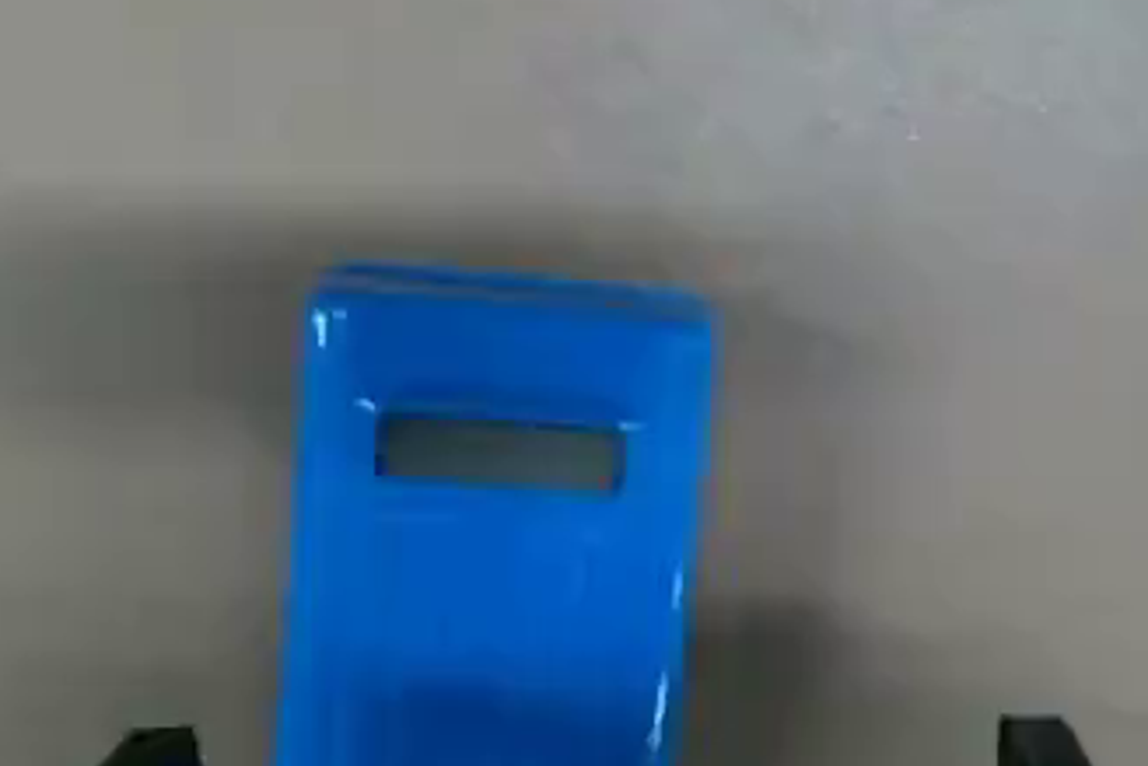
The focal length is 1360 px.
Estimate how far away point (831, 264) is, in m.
0.198
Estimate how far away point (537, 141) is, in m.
0.197
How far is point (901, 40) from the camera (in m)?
0.196
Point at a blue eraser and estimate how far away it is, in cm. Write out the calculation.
Position in the image: (509, 428)
Opposite edges: (286, 675), (680, 705)
Apparent span = sqrt((680 - 286)^2 + (705 - 675)^2) = 395 px
True span ≈ 5.0 cm
Distance = focal length * true span / apparent span = 1360 * 5.0 / 395 = 17.2 cm
